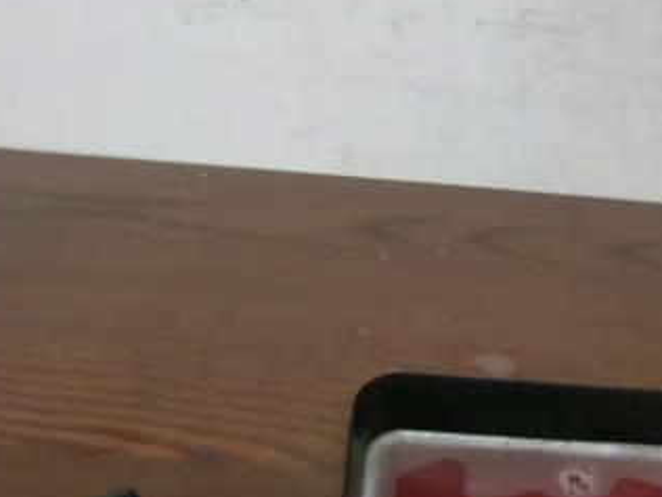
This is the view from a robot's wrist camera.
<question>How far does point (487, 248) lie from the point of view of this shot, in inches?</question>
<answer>I'd estimate 19.7in.</answer>
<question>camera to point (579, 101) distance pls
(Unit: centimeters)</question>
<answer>Looks like 54.7cm.</answer>
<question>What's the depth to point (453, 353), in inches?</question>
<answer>It's roughly 15.3in from the lens.</answer>
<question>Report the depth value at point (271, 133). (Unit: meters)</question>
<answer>About 0.597m.</answer>
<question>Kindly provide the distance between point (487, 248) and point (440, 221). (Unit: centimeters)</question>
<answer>Close to 5.2cm.</answer>
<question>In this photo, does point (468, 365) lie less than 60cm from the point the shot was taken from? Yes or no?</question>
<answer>Yes</answer>
